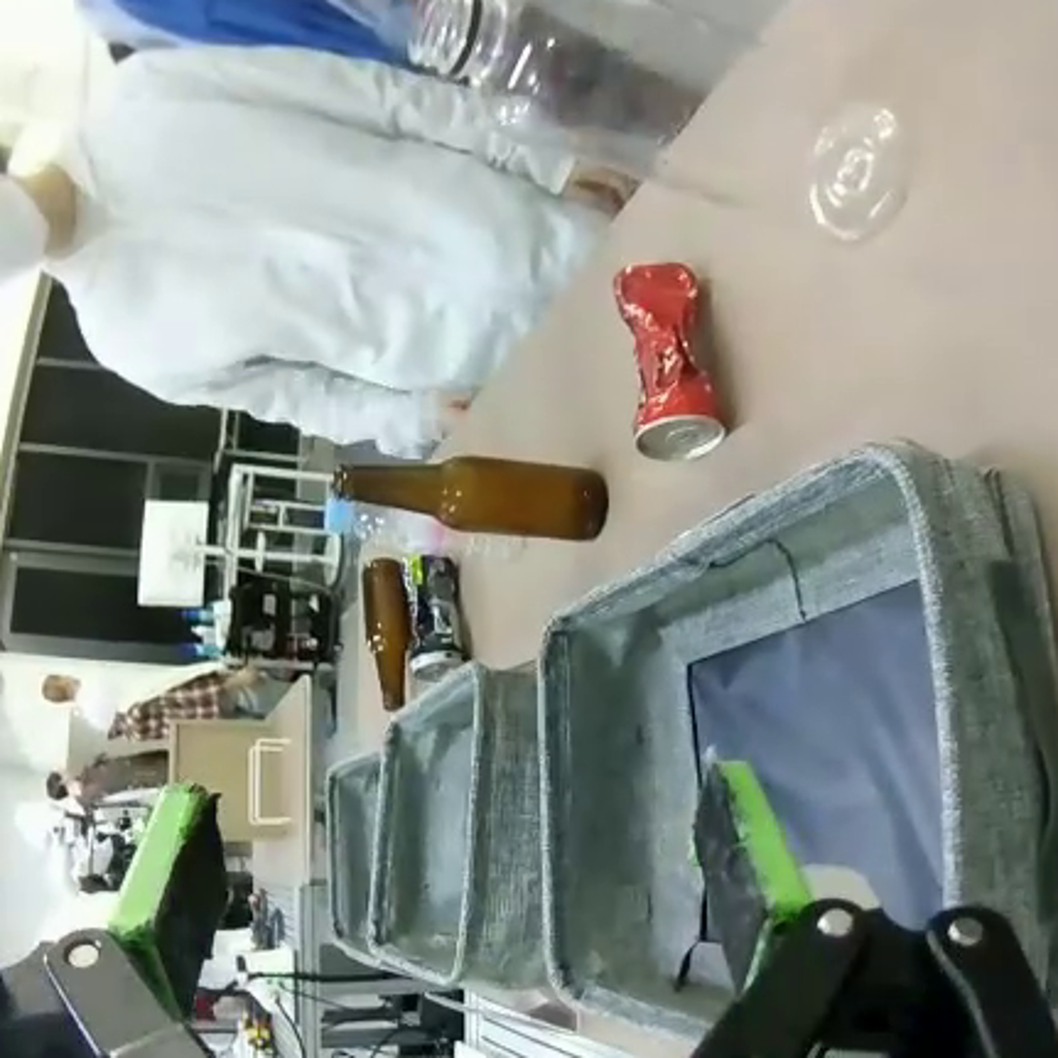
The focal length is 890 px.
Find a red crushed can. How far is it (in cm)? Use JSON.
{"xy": [681, 425], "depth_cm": 49.6}
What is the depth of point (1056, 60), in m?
0.260
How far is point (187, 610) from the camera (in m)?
5.533
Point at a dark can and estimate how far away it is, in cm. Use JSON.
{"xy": [428, 575], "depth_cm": 90.6}
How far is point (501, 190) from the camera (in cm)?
99.2
